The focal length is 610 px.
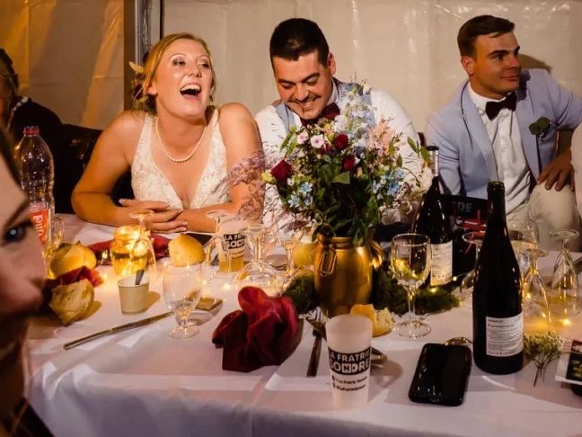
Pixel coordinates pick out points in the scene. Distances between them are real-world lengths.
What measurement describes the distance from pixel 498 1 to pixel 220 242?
2.13m

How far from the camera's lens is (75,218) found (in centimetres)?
241

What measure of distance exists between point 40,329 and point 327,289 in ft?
2.13

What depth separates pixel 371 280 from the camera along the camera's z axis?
1.40m

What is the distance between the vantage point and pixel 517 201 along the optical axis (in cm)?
322

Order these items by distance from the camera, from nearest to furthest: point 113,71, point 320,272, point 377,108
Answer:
point 320,272, point 377,108, point 113,71

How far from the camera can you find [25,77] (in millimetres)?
3539

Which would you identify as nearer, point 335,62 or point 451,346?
point 451,346

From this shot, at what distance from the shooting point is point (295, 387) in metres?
1.13

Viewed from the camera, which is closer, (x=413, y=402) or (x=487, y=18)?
(x=413, y=402)

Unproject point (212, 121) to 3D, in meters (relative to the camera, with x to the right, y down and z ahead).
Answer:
(-0.36, -0.44, 2.76)

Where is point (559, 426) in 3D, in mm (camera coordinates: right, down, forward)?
(431, 334, 967)

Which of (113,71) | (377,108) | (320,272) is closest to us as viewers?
(320,272)

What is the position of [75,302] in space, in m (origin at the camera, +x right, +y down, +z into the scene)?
(-0.48, 0.19, 1.39)

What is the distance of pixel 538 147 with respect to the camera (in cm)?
315

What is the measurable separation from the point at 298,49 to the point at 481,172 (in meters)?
1.21

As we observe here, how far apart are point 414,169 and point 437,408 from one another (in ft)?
4.37

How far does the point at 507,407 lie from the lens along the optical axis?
1.02m

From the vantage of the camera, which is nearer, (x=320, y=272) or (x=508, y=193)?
(x=320, y=272)

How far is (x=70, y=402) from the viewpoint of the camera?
3.85ft

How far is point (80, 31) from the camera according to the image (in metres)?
3.46

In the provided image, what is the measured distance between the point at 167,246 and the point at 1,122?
141 cm

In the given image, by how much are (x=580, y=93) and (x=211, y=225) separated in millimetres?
2023
